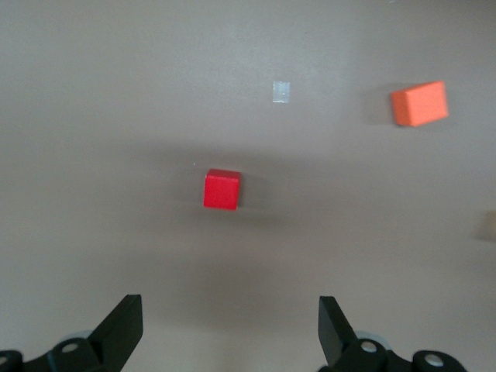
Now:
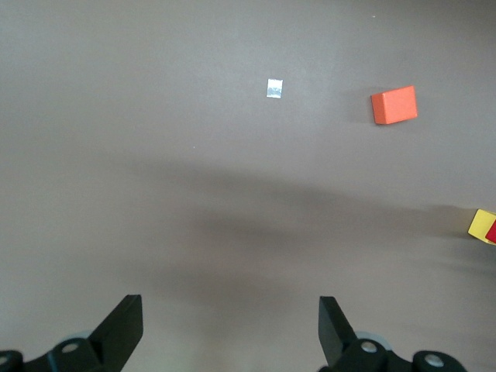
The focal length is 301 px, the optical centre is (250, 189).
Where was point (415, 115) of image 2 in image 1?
[445, 115]
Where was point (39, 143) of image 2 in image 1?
[18, 170]
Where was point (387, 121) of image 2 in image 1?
[413, 122]
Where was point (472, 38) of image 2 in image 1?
out of view
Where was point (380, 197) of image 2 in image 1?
[403, 204]
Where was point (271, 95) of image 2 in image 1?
[278, 100]
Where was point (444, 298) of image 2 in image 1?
[475, 307]
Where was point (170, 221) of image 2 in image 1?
[173, 245]
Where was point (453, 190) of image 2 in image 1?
[484, 191]
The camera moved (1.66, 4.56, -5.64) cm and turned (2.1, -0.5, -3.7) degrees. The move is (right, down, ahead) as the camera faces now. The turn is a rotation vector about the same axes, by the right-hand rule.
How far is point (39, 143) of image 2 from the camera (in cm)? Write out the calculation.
Same point in image 1: (18, 170)
Lens distortion: small
Corrected for the turn = (18, 170) rotated by (-2.1, 0.5, 3.7) degrees = (24, 166)
Disparity in y = 166 - 143 = 23 px
Pixels from centre = 166 - 189 = -23 px
Depth = (focal length * move down - pixels from centre * move ahead) / disparity = (301 * 4.56 - (-23) * (-5.64)) / 23 = (1372.56 - 129.72) / 23 = 1242.84 / 23 = 54.0 cm
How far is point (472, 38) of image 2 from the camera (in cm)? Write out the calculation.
Same point in image 1: out of view, so can't triangulate
Depth by eye ~ 48.1 cm
